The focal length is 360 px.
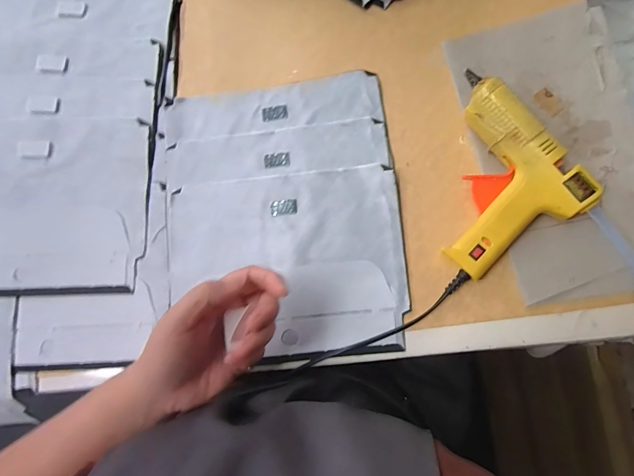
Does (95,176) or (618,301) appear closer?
(618,301)

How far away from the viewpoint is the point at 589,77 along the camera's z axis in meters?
0.366

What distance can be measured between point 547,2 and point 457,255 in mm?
323

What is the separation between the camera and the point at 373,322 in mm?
366

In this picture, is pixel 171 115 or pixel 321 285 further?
pixel 171 115

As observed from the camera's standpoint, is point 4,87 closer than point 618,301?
No

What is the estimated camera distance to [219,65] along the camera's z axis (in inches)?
17.67

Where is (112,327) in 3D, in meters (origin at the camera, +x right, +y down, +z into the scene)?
(-0.213, 0.096, 0.408)

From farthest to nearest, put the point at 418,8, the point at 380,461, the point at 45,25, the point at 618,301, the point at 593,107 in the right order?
the point at 45,25
the point at 418,8
the point at 593,107
the point at 618,301
the point at 380,461

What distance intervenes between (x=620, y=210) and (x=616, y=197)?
0.046 ft

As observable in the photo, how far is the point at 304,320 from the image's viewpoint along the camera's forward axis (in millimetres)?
377

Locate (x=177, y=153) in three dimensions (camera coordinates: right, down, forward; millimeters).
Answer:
(-157, -97, 432)

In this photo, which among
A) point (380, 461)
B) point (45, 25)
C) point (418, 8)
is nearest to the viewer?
point (380, 461)

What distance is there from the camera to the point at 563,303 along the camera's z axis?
1.102 ft

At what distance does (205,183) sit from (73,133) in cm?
16.5

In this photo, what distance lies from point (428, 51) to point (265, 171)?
23.6 cm

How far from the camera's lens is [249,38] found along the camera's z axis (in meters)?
0.451

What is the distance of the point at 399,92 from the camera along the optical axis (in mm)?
404

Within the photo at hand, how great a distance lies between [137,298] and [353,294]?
9.17 inches

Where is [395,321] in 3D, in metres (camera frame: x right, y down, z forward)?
(0.083, 0.087, 0.362)

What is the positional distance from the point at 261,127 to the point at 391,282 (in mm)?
235

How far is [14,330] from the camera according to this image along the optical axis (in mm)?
417

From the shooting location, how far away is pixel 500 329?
0.345 meters
